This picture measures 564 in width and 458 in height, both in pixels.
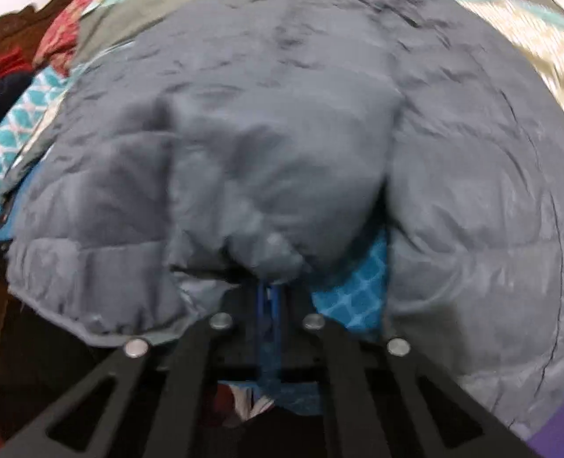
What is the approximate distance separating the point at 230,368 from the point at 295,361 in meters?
0.02

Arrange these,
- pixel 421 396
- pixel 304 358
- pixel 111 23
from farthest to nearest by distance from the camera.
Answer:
pixel 111 23 → pixel 304 358 → pixel 421 396

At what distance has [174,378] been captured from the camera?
2.31 inches

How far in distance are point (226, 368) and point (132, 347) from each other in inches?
1.12

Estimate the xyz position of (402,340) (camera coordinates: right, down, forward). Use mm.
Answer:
(38, 35, 74)

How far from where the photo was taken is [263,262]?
4.20 inches

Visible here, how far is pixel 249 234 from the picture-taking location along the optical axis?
10.4 centimetres

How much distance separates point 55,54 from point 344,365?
3.850 ft

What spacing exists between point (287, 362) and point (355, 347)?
2.0 centimetres

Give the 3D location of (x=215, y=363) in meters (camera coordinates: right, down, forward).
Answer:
(-0.019, 0.040, 0.071)

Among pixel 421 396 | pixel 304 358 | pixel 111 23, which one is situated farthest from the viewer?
pixel 111 23

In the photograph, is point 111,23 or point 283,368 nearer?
point 283,368

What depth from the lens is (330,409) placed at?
55 millimetres

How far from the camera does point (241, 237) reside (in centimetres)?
10.4

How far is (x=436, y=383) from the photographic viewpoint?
0.06 meters

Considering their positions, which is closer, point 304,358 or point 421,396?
point 421,396

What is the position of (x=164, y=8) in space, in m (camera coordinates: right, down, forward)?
(-0.287, -0.549, 0.462)

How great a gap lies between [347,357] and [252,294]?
4.4cm

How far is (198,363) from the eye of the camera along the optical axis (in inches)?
2.55

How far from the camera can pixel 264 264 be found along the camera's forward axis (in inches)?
4.21

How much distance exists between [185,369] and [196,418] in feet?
0.05

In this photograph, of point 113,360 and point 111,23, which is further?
point 111,23

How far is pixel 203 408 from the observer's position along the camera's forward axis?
5.7 centimetres
